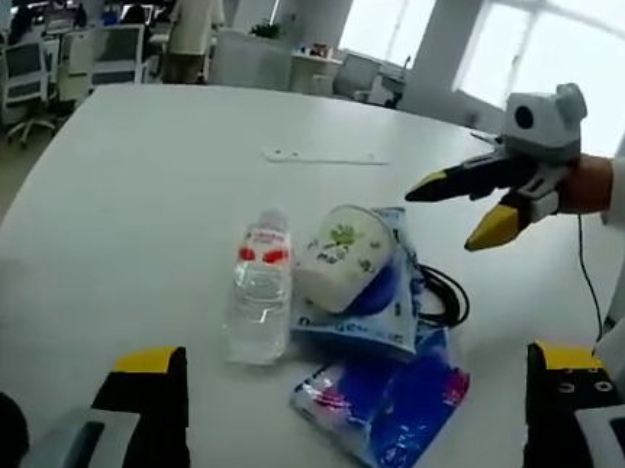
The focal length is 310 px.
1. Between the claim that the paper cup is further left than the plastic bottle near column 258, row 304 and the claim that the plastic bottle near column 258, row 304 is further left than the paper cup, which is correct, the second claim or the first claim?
the second claim
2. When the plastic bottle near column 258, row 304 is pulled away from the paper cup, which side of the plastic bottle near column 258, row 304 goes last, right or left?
right
